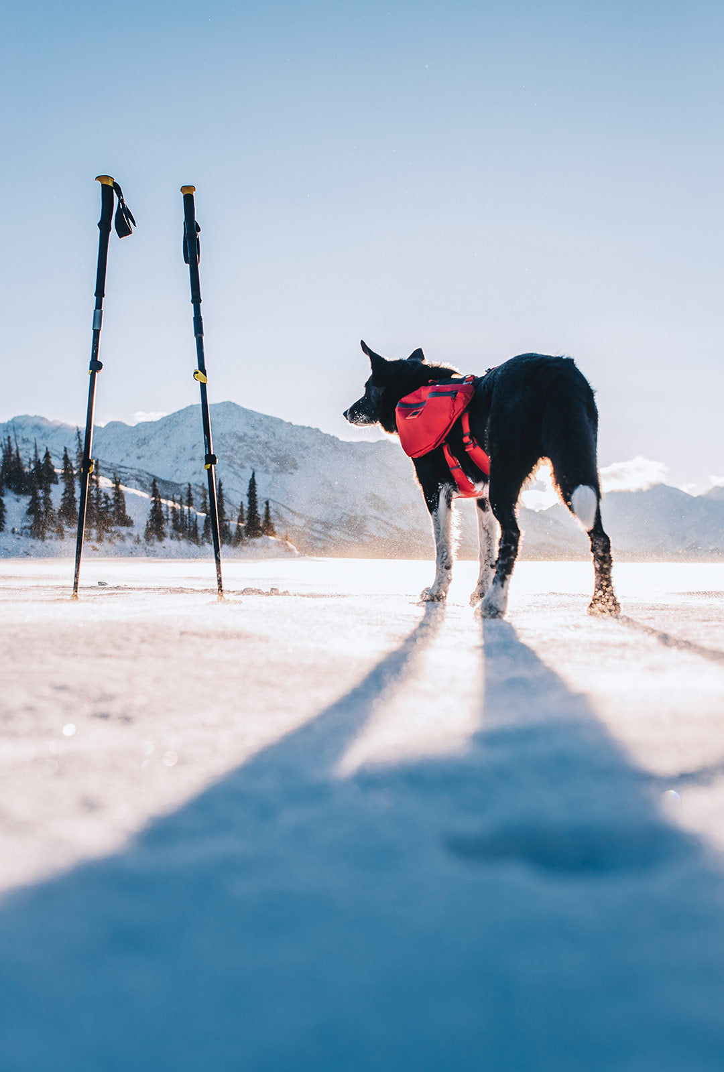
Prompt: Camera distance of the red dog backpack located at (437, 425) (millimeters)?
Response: 1551 millimeters

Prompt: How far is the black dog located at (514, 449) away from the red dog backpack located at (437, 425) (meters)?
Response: 0.287 meters

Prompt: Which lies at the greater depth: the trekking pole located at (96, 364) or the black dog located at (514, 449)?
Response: the trekking pole

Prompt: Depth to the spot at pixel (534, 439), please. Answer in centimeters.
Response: 129.9 centimeters

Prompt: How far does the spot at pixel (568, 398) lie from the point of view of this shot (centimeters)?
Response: 124.2 centimeters

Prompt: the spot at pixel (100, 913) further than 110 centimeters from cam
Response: no

